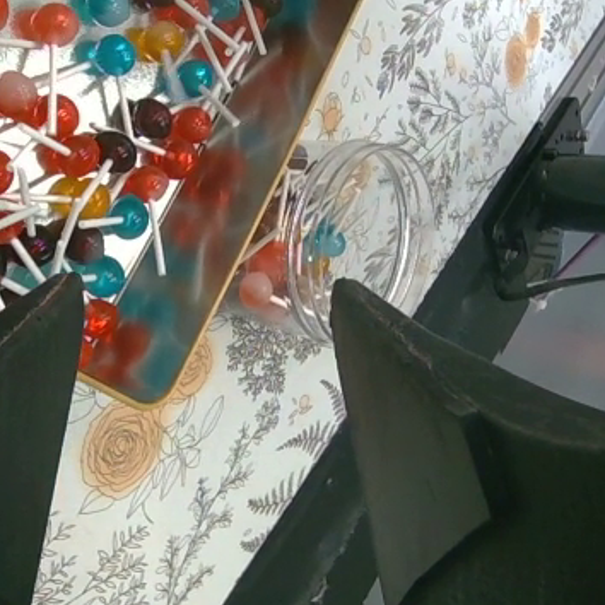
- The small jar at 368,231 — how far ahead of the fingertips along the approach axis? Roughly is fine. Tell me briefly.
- I'd say 15 cm.
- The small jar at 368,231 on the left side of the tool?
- No
